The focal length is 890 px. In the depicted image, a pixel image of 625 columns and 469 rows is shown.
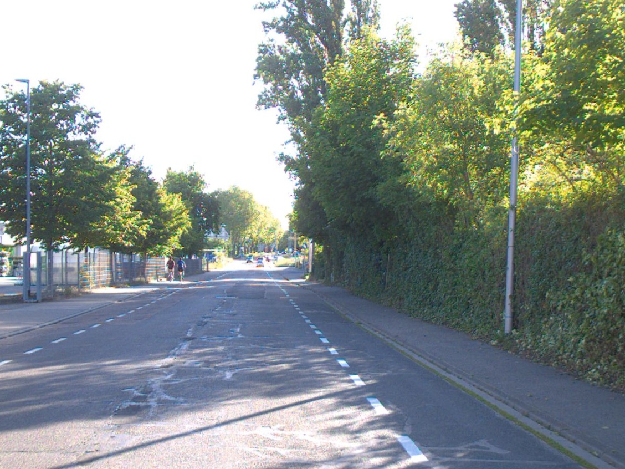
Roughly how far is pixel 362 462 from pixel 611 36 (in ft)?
22.2

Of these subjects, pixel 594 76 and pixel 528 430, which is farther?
pixel 594 76

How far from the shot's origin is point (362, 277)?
39281 millimetres

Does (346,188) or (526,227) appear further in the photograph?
(346,188)

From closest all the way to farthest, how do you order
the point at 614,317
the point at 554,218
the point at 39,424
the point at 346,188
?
the point at 39,424 → the point at 614,317 → the point at 554,218 → the point at 346,188

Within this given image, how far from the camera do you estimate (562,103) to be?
1146 centimetres

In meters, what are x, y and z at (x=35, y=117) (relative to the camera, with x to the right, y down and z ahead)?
(-10.80, -4.35, 34.63)

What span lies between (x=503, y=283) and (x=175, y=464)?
37.5ft

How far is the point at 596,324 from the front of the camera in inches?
478

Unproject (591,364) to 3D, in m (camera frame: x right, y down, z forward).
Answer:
(3.68, 1.64, 11.93)

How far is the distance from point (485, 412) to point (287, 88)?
6715 cm

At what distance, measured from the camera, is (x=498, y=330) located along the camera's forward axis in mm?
16508

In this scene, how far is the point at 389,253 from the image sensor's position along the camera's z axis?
33240 mm

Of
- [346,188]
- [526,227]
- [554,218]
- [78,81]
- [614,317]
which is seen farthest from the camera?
[78,81]

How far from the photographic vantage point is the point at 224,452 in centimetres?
706

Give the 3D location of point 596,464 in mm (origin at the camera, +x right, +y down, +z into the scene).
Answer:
(2193, 1692, 6948)

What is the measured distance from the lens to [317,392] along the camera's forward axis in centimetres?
1034

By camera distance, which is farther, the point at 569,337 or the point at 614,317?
the point at 569,337

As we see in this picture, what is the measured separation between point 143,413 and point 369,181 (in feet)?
65.8

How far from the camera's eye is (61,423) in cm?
816

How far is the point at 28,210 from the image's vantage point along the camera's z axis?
111 feet

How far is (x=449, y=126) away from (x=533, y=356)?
7.29m

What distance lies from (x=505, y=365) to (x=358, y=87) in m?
17.2
